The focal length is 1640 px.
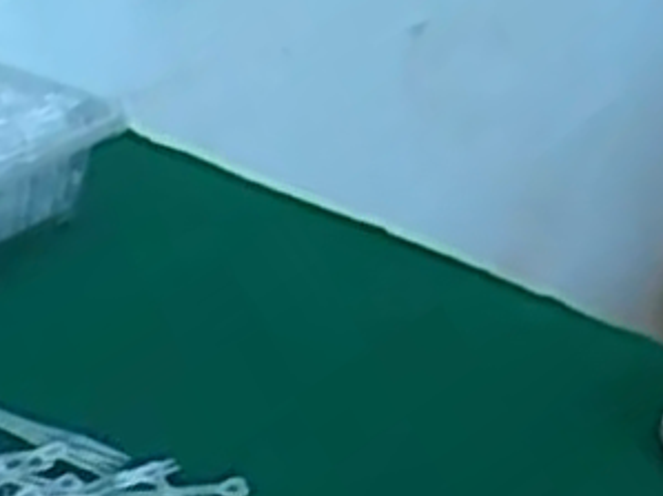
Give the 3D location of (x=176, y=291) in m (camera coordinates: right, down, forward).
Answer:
(-0.073, 0.021, 0.778)

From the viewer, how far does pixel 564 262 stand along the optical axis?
61.70 inches

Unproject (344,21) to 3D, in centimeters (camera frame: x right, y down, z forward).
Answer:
(1.1, -17.9, 129.4)

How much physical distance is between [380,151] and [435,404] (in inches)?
27.59

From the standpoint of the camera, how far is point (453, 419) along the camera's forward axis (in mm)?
697

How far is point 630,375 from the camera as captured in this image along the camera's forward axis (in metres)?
0.719

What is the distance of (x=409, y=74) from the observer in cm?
133.5

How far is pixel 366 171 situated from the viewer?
1395 mm

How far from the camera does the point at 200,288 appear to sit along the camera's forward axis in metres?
0.770

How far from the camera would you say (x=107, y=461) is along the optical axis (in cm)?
67.2

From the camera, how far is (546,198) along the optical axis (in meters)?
1.523

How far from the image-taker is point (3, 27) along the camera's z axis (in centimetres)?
112.4

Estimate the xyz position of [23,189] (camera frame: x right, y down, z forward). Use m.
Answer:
(-0.149, -0.028, 0.800)

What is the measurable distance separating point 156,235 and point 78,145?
0.060 m

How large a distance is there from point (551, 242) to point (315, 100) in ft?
1.078
